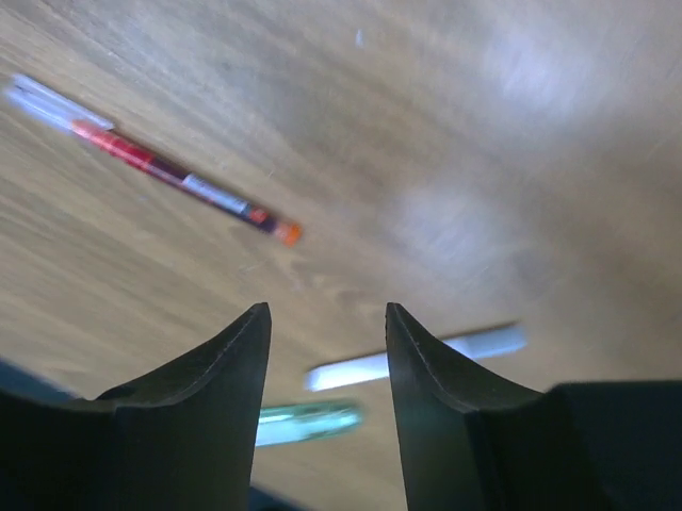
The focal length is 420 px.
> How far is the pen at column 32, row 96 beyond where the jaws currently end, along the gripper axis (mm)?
96
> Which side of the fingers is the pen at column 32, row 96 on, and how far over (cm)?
13 left
